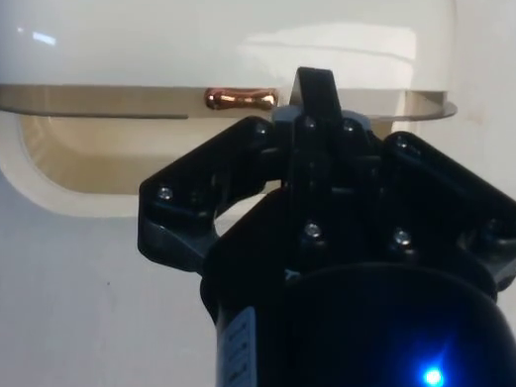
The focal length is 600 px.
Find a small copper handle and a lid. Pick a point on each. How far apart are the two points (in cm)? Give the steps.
Small copper handle: pixel (219, 99), depth ≈ 35.4 cm
Lid: pixel (145, 29), depth ≈ 35.3 cm
Difference across the image ≈ 5.9 cm
Depth difference = 35.4 - 35.3 = 0.1 cm
Total distance = sqrt(difference across the image^2 + depth difference^2) = sqrt(5.9^2 + 0.1^2) = 5.9 cm
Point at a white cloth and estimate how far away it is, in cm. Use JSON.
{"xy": [494, 88], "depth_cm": 65.3}
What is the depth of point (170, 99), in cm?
35.5
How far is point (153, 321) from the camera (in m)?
0.685
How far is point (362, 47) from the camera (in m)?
0.373
